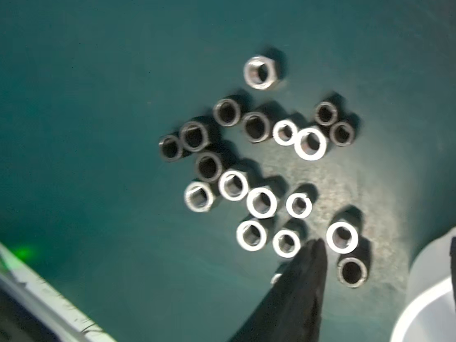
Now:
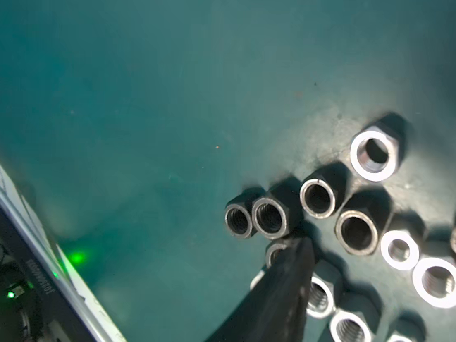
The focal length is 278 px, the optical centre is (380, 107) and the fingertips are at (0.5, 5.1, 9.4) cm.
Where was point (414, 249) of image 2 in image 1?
[294, 129]
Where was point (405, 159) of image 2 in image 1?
[284, 76]
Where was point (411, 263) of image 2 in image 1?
[293, 138]
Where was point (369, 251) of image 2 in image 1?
[265, 137]
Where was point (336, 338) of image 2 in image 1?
[251, 209]
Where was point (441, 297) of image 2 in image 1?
[314, 153]
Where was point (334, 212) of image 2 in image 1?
[240, 119]
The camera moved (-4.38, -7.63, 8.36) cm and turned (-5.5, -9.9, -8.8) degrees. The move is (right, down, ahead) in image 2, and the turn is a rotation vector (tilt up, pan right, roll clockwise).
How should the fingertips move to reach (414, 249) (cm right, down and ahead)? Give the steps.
Match in image 1: (294, 129)
Lens distortion: small
With the camera's turn undone = (294, 129) rotated by (5.5, 9.9, 8.8) degrees = (344, 93)
Parallax in y = 93 - 249 = -156 px
Pixels from centre = 93 - 107 = -14 px
Depth = (focal length * move down - pixels from centre * move ahead) / parallax = (278 * (-7.63) - (-14) * 8.36) / (-156) = (-2121.14 - (-117.04)) / (-156) = -2004.1 / (-156) = 12.8 cm
Right of the camera ≈ 1.5 cm
Down from the camera ≈ 6.1 cm
Offset = (right, down, depth) - fingertips = (1.5, 6.1, 12.8) - (0.5, 5.1, 9.4) = (1.0, 1.0, 3.4) cm
If I closed now, would that point be between the fingertips? no
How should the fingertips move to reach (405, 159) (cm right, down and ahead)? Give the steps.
Match in image 1: (284, 76)
Lens distortion: small
With the camera's turn undone = (284, 76) rotated by (5.5, 9.9, 8.8) degrees = (342, 40)
Parallax in y = 40 - 159 = -119 px
Pixels from centre = 40 - 107 = -67 px
Depth = (focal length * move down - pixels from centre * move ahead) / parallax = (278 * (-7.63) - (-67) * 8.36) / (-119) = (-2121.14 - (-560.12)) / (-119) = -1561.02 / (-119) = 13.1 cm
Right of the camera ≈ 1.2 cm
Down from the camera ≈ 2.3 cm
Offset = (right, down, depth) - fingertips = (1.2, 2.3, 13.1) - (0.5, 5.1, 9.4) = (0.7, -2.8, 3.7) cm
If I closed now, would that point be between the fingertips? no
